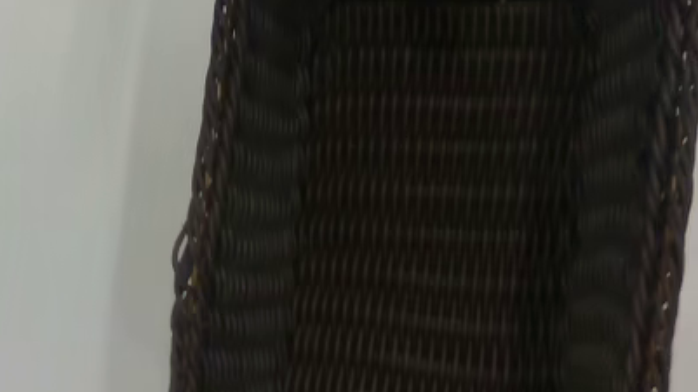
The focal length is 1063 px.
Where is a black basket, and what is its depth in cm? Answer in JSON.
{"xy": [444, 222], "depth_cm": 55.8}
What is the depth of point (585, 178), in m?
0.53
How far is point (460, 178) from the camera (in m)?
0.56
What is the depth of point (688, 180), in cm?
43.0
